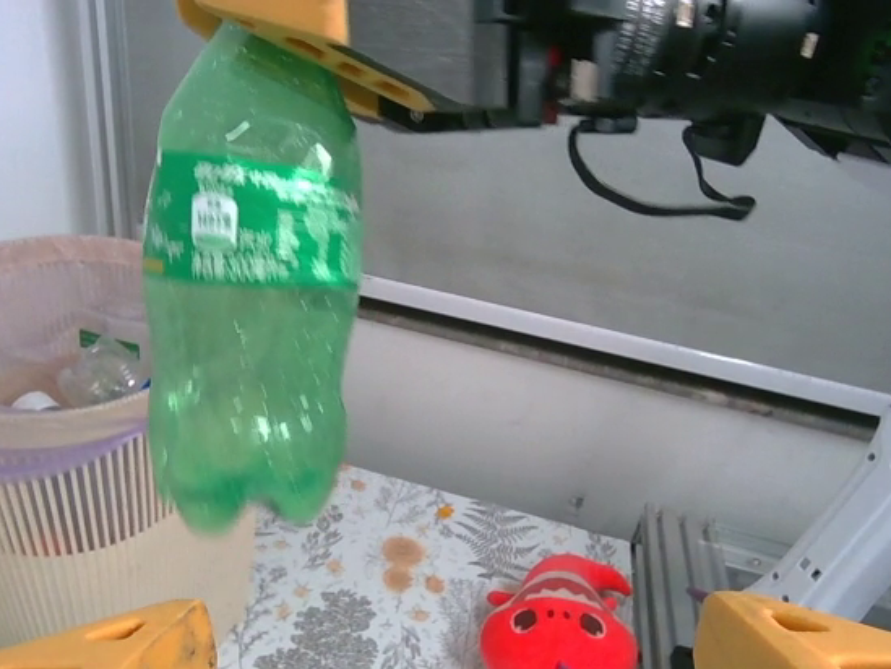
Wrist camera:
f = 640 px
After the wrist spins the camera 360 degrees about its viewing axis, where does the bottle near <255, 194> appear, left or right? left
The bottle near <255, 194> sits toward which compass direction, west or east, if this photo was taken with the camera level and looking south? east
